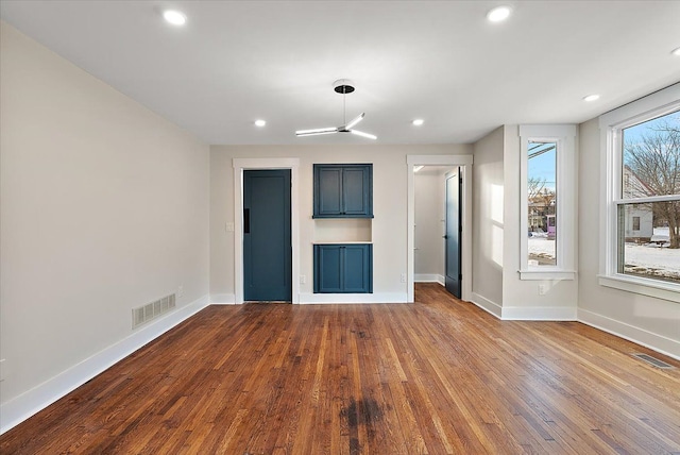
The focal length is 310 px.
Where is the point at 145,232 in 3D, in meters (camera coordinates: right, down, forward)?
(-2.05, 0.05, 3.29)

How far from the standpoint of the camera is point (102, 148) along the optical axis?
2.71m

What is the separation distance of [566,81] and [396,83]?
1.49m

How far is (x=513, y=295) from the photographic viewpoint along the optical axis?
4.01 metres

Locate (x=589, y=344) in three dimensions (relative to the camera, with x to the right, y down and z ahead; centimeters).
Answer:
(252, 119, 316)

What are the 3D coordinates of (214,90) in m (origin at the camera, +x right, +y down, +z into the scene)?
(-1.17, -1.27, 2.91)

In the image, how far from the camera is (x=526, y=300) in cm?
400

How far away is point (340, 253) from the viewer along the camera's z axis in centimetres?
487

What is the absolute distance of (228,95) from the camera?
9.84ft

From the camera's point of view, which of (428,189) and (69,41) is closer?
(69,41)

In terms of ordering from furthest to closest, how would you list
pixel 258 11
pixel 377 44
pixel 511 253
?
pixel 511 253 > pixel 377 44 > pixel 258 11

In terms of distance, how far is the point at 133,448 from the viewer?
1.71 meters

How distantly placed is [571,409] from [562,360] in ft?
2.86

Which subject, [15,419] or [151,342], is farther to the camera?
[151,342]

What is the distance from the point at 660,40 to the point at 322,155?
3708mm

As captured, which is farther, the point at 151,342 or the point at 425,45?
the point at 151,342

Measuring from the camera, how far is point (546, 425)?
1.89 m

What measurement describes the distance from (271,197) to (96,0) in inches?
135

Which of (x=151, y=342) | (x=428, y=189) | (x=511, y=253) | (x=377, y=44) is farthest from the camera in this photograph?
(x=428, y=189)

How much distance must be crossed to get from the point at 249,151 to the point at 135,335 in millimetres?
2950

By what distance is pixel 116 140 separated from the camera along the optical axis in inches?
113

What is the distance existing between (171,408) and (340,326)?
6.66 feet

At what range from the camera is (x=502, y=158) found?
4039mm
